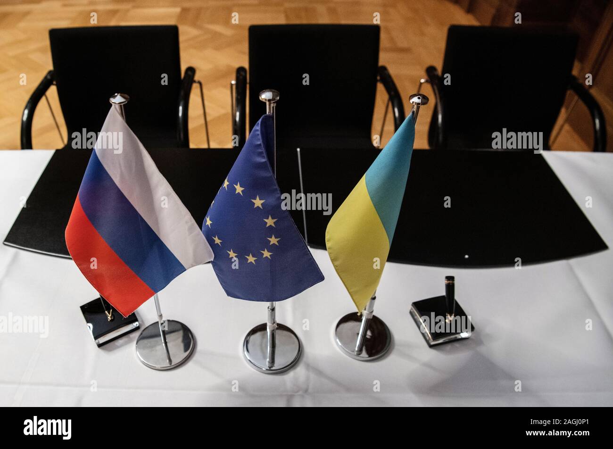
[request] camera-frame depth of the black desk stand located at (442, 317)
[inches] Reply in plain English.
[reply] 43.4 inches or so.
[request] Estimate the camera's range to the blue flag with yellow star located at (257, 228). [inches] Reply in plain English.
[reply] It's about 36.1 inches away.
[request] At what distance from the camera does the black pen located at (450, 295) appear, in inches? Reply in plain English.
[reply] Its depth is about 42.6 inches.
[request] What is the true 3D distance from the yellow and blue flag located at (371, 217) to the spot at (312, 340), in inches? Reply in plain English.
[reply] Close to 9.5 inches.
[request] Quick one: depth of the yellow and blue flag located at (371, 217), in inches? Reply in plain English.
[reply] 37.3 inches.
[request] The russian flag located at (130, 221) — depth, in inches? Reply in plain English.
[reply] Around 36.3 inches.
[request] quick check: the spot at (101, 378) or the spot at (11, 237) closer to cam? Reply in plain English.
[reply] The spot at (101, 378) is closer.
